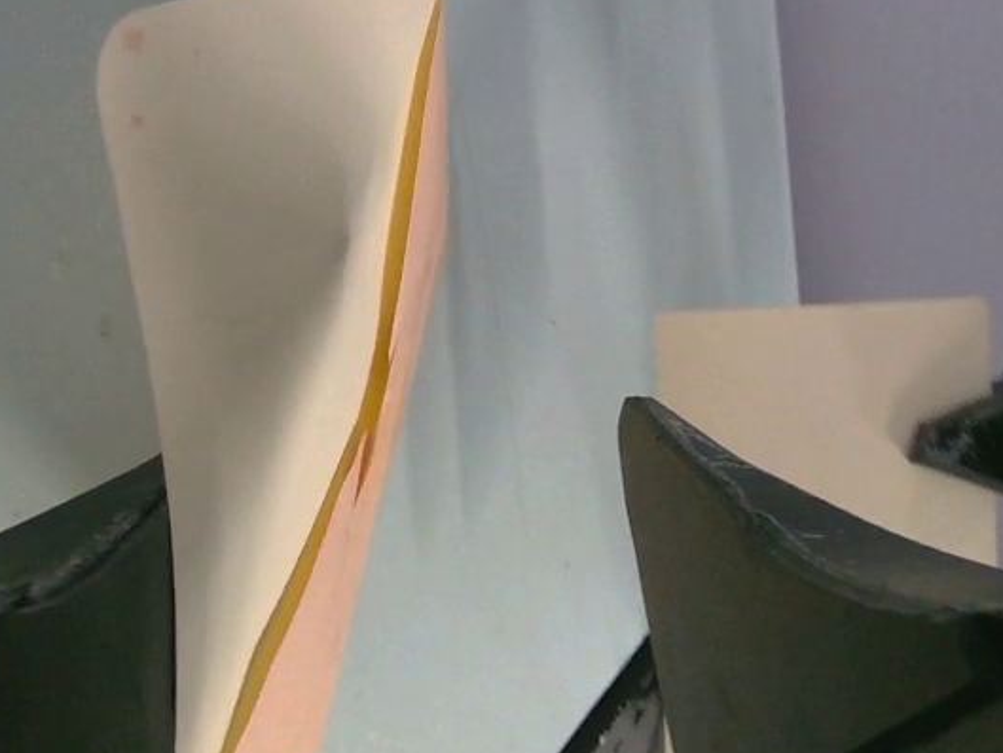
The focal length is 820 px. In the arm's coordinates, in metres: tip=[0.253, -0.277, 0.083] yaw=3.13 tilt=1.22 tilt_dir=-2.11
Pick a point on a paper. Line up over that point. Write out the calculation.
Paper: at (808, 385)
Going straight down, the gripper lands at: (181, 410)
Error right in the picture ≈ 0.146 m
Error up in the picture ≈ 0.004 m
Picture right, in the arm's axes = (cos(yaw), sin(yaw)) = (cos(3.13), sin(3.13)) = (-1.000, 0.012)
Picture up, in the arm's axes = (-sin(yaw), cos(yaw)) = (-0.012, -1.000)
Move = error right * picture right + error up * picture up = 0.146 * (-1.000, 0.012) + 0.004 * (-0.012, -1.000) = (-0.146, -0.002) m
New position = tip + move = (0.253, -0.277) + (-0.146, -0.002) = (0.107, -0.279) m
Distance to move = sqrt((-0.146)^2 + (-0.002)^2) = 0.146 m
Lined up before the move (within 0.02 m)? 0.146 >= 0.02, so no
